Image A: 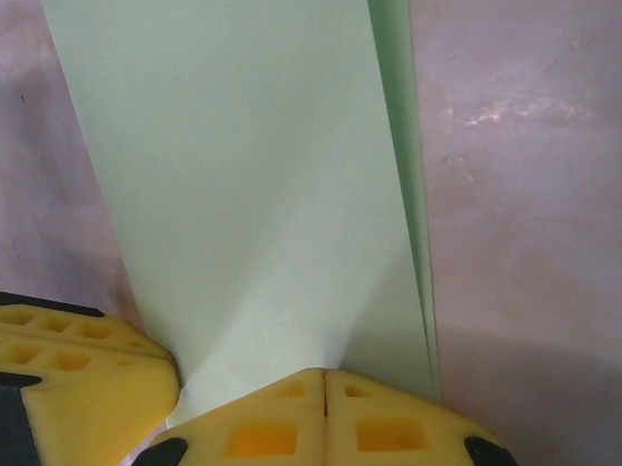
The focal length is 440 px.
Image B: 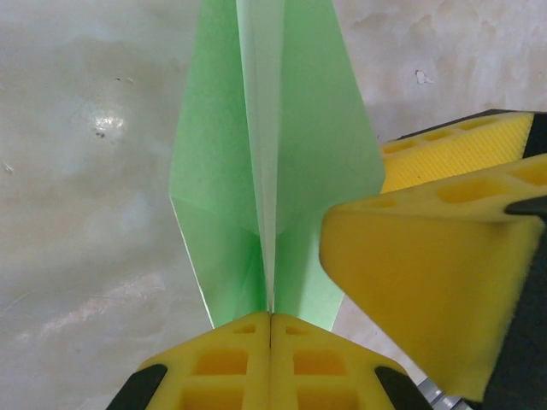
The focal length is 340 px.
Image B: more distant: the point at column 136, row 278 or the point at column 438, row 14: point at column 438, row 14
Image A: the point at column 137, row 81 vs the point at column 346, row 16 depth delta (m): 0.04
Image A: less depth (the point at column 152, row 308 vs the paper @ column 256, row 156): paper @ column 256, row 156
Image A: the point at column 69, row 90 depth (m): 0.13
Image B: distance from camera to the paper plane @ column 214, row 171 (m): 0.08
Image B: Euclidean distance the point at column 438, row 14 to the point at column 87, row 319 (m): 0.22
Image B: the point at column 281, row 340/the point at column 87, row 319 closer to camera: point at column 281, row 340
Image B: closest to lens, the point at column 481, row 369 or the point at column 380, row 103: point at column 481, row 369
